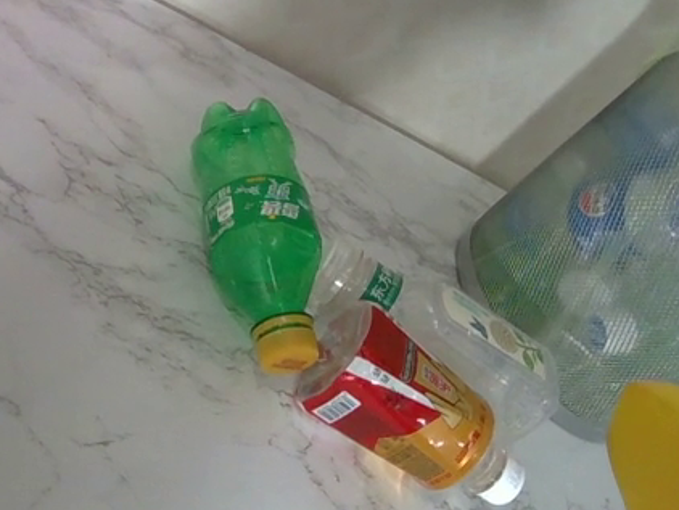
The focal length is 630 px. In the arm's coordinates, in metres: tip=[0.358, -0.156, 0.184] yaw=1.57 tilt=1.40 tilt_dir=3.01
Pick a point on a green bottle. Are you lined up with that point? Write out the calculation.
Green bottle: at (255, 229)
Where the gripper would land if lowered vertically: below the picture
Gap right in the picture ≈ 0.062 m
Gap up in the picture ≈ 0.180 m
Picture right, in the arm's axes = (cos(yaw), sin(yaw)) = (cos(1.57), sin(1.57)) = (0.001, 1.000)
Picture up, in the arm's axes = (-sin(yaw), cos(yaw)) = (-1.000, 0.001)
Move = gap right × picture right + gap up × picture up = 0.062 × (0.001, 1.000) + 0.180 × (-1.000, 0.001) = (-0.180, 0.062) m
Target = tip + move = (0.358, -0.156) + (-0.180, 0.062) = (0.178, -0.094) m
Distance to move = √((-0.180)² + 0.062²) = 0.190 m
Lined up (within 0.02 m)? 0.190 ≥ 0.02, so no
